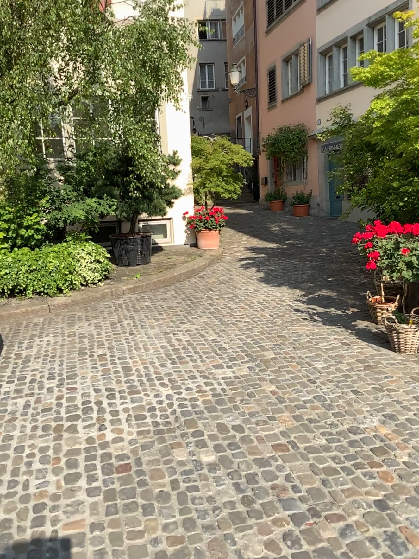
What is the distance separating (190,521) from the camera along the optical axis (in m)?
2.28

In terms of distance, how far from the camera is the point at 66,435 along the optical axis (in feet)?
10.1

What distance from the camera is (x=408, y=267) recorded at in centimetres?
448

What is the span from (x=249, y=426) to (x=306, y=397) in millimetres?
573

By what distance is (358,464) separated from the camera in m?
2.69

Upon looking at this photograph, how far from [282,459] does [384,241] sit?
7.69ft

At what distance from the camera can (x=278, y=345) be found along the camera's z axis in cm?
461

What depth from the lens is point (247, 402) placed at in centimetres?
348

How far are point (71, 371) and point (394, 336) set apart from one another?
9.02ft

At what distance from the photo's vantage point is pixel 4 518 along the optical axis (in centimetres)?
234

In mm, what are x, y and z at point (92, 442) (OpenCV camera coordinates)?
(-689, 965, 2989)

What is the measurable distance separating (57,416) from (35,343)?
1.82 m

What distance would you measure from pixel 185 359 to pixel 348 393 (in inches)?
56.4

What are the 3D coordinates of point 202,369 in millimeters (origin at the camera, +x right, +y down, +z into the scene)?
(-62, 732, 4112)

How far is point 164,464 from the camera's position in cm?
274

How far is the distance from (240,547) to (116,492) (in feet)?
2.31

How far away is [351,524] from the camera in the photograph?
88.2 inches

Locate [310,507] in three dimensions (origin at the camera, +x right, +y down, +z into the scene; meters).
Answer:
(0.47, 1.06, 2.36)
